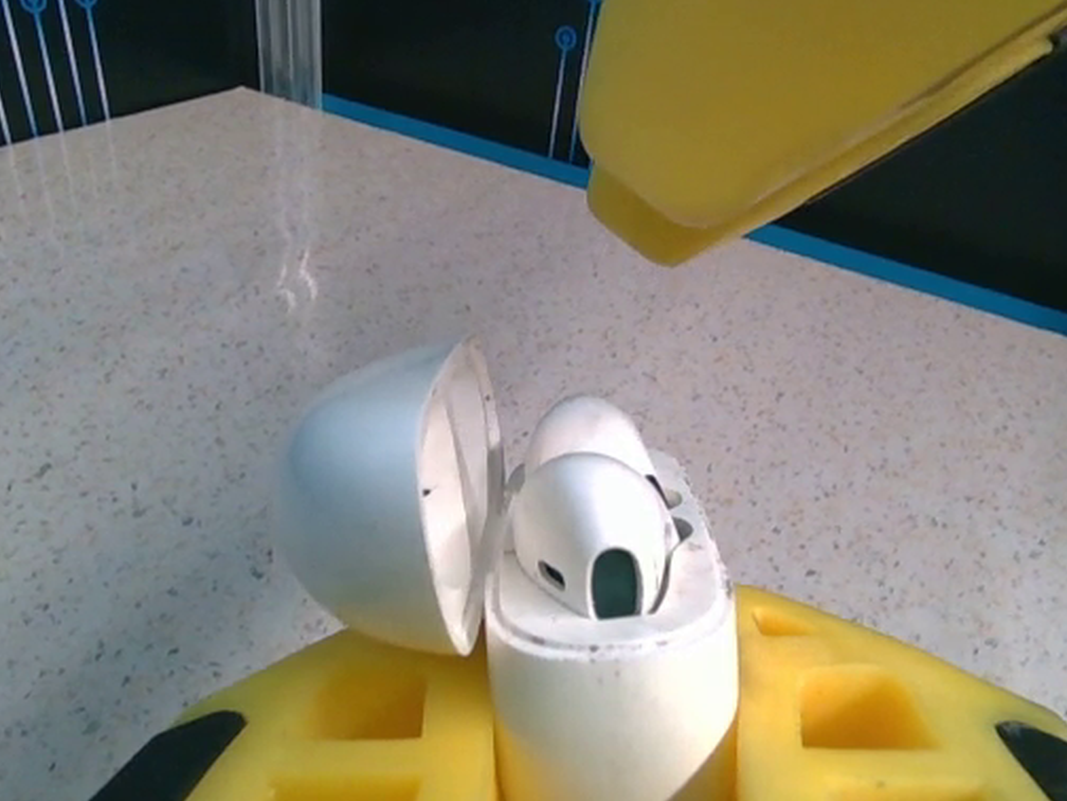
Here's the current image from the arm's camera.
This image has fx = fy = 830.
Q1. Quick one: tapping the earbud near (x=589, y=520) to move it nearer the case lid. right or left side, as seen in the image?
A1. Right.

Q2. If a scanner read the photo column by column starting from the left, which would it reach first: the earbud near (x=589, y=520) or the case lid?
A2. The case lid.

